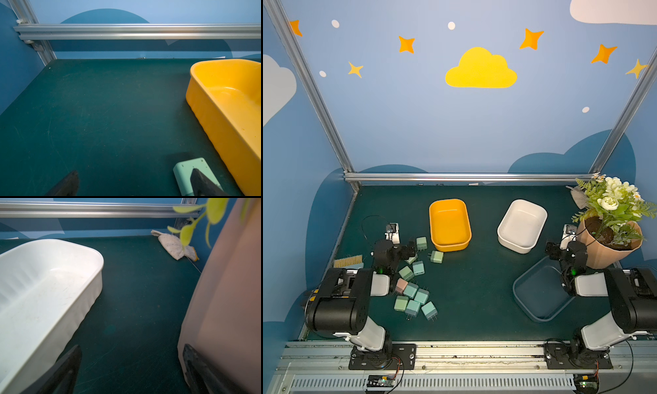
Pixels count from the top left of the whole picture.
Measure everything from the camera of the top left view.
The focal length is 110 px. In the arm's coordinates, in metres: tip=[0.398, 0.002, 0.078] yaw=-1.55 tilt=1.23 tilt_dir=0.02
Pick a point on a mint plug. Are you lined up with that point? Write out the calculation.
Mint plug: at (184, 170)
Going straight down, the gripper lands at: (134, 186)
Error right in the image: about 0.063 m
Error up in the image: about 0.013 m
Image right, in the arm's axes = (cos(yaw), sin(yaw)) = (cos(-1.55), sin(-1.55)) = (0.021, -1.000)
Image up, in the arm's axes = (-sin(yaw), cos(yaw)) = (1.000, 0.021)
Move = error right * image right + error up * image up = 0.063 * (0.021, -1.000) + 0.013 * (1.000, 0.021) = (0.014, -0.063) m
Target = tip + move = (0.398, 0.002) + (0.014, -0.063) = (0.412, -0.061) m
Length of the move = sqrt(0.014^2 + (-0.063)^2) = 0.065 m
Lined up (within 0.02 m)? 0.065 >= 0.02, so no
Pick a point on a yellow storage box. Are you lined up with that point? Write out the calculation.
Yellow storage box: at (202, 109)
Going straight down, the gripper lands at: (134, 186)
Error right in the image: about 0.118 m
Error up in the image: about 0.101 m
Image right, in the arm's axes = (cos(yaw), sin(yaw)) = (cos(-1.55), sin(-1.55)) = (0.021, -1.000)
Image up, in the arm's axes = (-sin(yaw), cos(yaw)) = (1.000, 0.021)
Move = error right * image right + error up * image up = 0.118 * (0.021, -1.000) + 0.101 * (1.000, 0.021) = (0.103, -0.116) m
Target = tip + move = (0.398, 0.002) + (0.103, -0.116) = (0.501, -0.114) m
Length of the move = sqrt(0.103^2 + (-0.116)^2) = 0.155 m
Lined up (within 0.02 m)? 0.155 >= 0.02, so no
